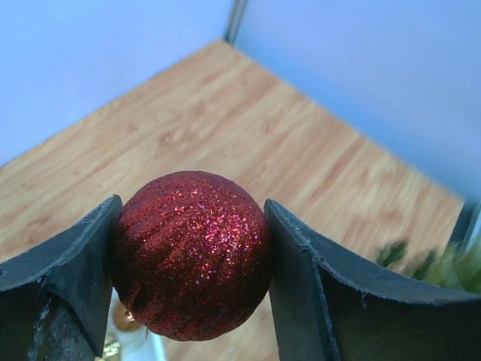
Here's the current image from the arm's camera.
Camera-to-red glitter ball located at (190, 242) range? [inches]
4.2 in

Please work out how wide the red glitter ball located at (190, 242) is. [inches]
2.0 in

